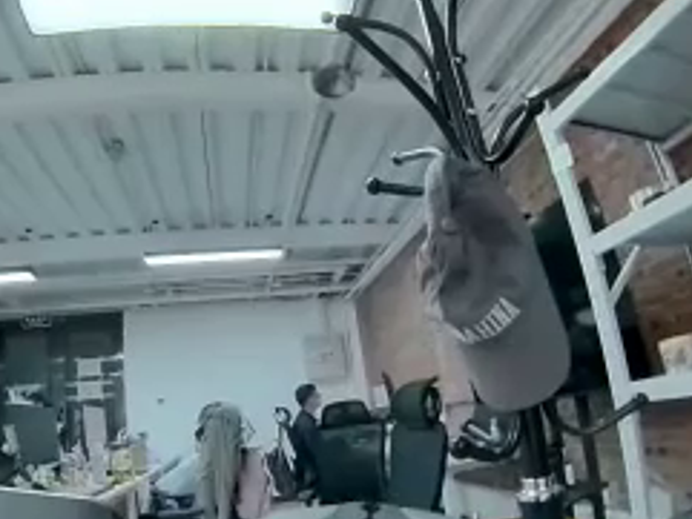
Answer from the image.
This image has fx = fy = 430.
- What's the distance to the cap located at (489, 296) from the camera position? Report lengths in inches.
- 15.8 in.
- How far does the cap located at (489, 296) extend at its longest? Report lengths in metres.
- 0.275 m.
